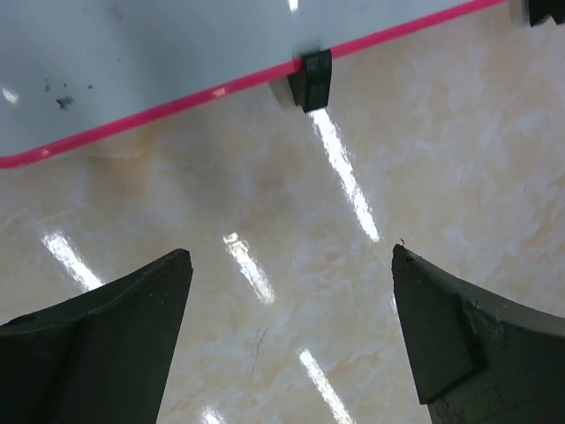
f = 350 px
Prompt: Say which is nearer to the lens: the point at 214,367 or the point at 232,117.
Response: The point at 232,117.

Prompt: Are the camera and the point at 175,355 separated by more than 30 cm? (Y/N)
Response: N.

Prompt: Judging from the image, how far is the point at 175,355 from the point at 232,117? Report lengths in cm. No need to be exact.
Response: 15 cm.

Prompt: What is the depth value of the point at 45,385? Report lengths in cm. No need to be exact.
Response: 6 cm.

